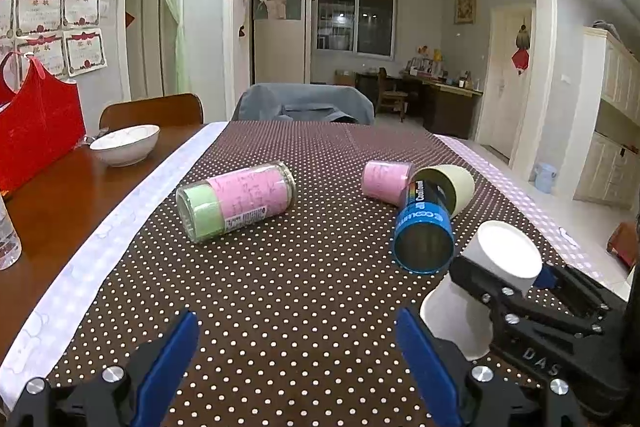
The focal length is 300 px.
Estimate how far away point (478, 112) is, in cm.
330.1
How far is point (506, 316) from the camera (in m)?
0.11
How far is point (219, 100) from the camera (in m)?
2.24
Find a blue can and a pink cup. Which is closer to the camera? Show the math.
Blue can: at (423, 242), depth ≈ 28.3 cm
Pink cup: at (385, 180), depth ≈ 39.3 cm
Compare the depths: 28.3 < 39.3
Closer: blue can
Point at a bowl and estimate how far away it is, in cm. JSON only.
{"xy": [121, 148], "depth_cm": 50.7}
